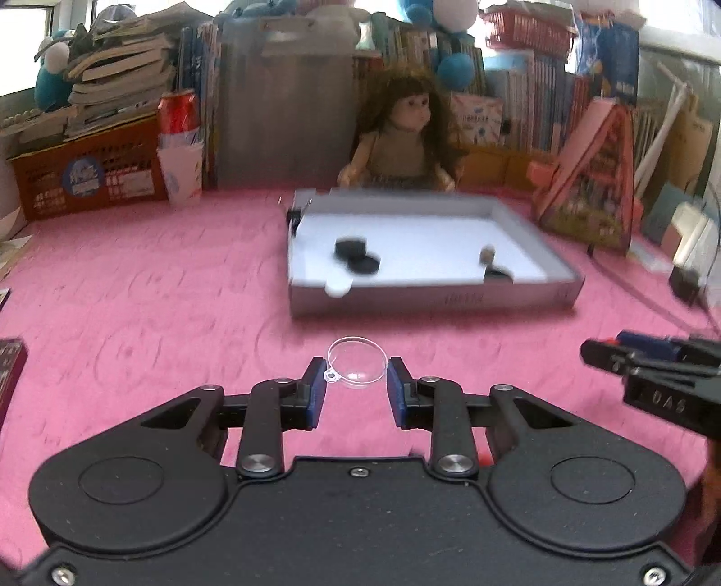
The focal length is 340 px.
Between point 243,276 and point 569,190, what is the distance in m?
0.489

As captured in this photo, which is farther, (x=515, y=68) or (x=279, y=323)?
(x=515, y=68)

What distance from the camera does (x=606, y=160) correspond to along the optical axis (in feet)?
1.336

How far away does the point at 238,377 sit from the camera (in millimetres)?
220

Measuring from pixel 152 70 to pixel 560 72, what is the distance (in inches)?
32.00

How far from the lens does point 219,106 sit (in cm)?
47.3

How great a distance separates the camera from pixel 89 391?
0.182m

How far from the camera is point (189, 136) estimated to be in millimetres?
416

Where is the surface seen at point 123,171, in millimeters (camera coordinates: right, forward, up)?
(-414, 460, 197)

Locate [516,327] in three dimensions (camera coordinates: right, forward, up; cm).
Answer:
(14.6, 28.6, -4.0)

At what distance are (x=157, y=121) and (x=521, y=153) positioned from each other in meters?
0.677

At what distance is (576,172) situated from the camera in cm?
42.5

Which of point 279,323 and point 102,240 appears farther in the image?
point 102,240

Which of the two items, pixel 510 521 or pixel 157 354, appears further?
pixel 157 354

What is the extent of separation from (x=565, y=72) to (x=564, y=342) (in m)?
0.663

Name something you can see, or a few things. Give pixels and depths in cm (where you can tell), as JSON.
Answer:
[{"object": "clear plastic dome", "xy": [357, 368]}, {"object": "orange crate", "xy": [86, 176], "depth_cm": 44.2}, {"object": "shallow grey box", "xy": [433, 299], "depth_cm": 28.2}]

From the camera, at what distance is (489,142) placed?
0.589 meters

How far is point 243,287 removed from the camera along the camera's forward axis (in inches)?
12.08
